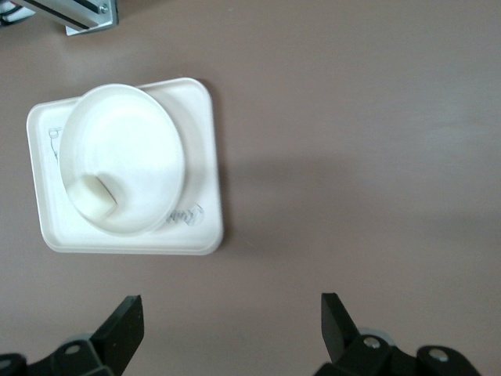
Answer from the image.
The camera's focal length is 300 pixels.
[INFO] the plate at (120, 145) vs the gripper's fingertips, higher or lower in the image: higher
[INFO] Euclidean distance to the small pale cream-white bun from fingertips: 13.0 inches
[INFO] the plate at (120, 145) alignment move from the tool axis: 6.6 inches to the left; 3.6 inches up
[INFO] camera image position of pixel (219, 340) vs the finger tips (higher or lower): lower
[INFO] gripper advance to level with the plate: 10.4 inches
